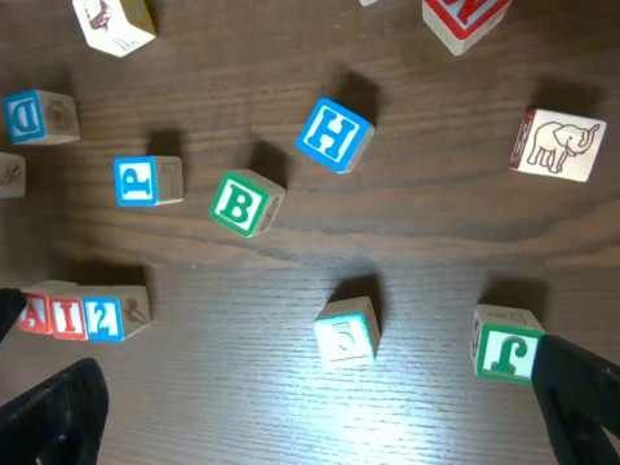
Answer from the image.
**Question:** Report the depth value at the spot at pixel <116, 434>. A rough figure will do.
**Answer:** 33 centimetres.

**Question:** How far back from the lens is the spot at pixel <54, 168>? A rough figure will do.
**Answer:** 31 centimetres.

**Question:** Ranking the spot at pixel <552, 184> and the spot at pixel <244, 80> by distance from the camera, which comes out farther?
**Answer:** The spot at pixel <244, 80>.

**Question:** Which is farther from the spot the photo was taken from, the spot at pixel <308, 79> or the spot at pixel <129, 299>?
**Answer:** The spot at pixel <129, 299>.

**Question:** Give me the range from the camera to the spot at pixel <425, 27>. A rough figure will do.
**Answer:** 23 centimetres.

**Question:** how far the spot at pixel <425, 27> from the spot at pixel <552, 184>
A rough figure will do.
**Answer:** 11 centimetres.

